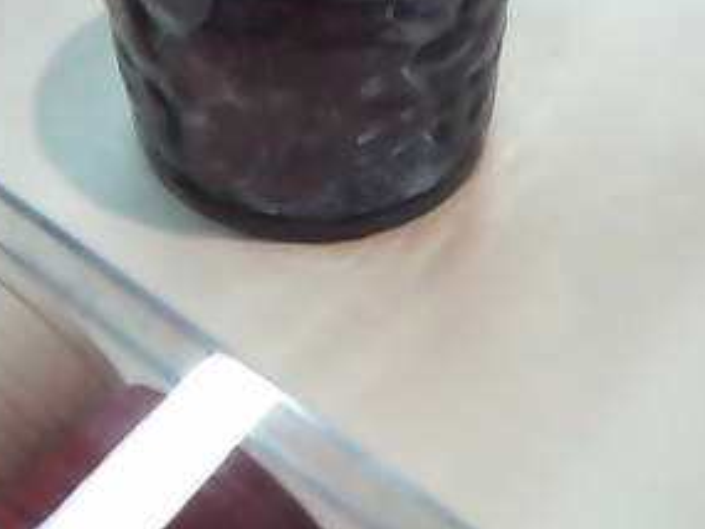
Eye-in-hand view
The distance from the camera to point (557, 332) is 0.198 m.
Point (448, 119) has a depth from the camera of 0.204 m.
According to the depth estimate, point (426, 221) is 0.216 m from the camera.
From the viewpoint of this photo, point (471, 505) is 0.175 m away.
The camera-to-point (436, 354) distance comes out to 0.195 m.
